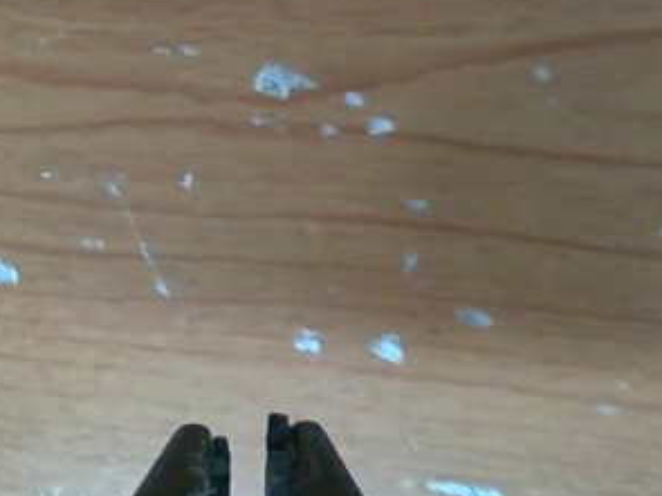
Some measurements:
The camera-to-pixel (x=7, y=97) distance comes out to 0.137 m.
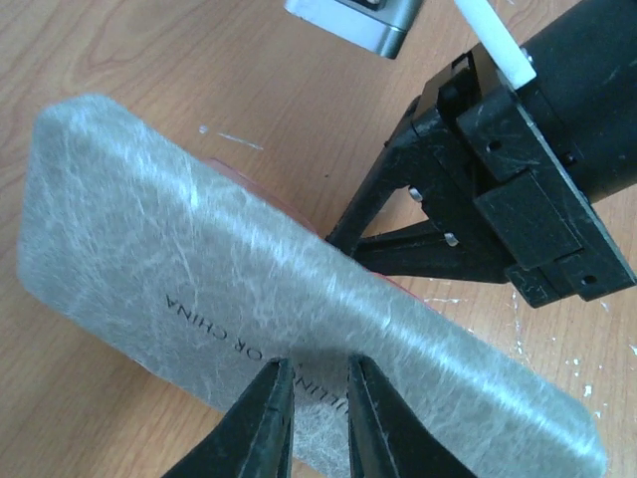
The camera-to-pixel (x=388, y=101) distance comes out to 0.239 m.
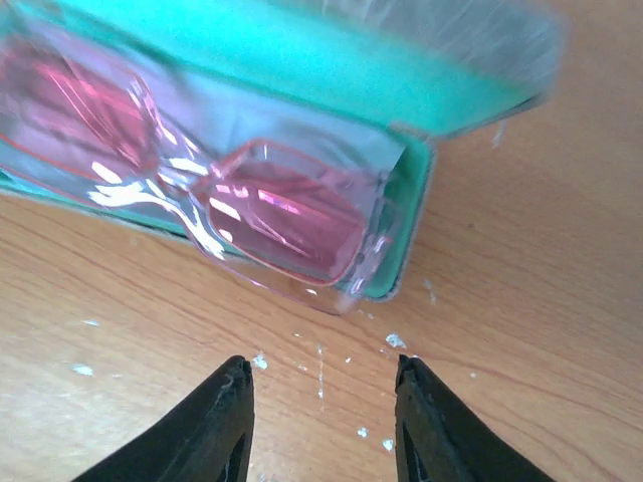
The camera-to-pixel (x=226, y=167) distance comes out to 0.122 m.
